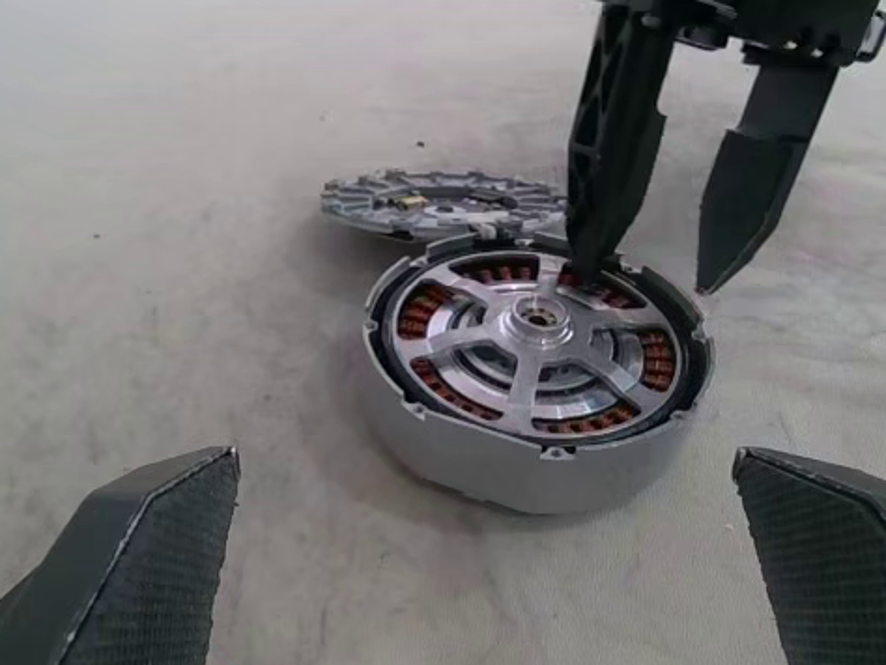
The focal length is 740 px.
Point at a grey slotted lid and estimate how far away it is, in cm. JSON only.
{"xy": [399, 204], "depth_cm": 26.9}
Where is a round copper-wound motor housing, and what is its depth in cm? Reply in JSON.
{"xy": [537, 391], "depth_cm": 19.9}
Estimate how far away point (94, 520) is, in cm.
7.1
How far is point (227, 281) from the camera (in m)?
0.259
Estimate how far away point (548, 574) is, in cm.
18.4
